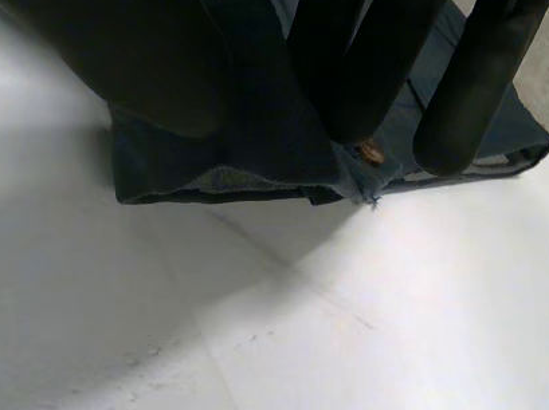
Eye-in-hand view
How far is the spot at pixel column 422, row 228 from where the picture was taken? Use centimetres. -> 27 cm
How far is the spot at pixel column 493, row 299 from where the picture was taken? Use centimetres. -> 28 cm
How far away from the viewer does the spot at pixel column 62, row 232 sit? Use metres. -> 0.14 m
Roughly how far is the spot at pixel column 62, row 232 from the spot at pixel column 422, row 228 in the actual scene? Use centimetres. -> 18 cm
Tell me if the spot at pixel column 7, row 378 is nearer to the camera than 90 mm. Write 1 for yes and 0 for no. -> 0
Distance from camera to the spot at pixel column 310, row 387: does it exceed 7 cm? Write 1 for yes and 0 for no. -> 1
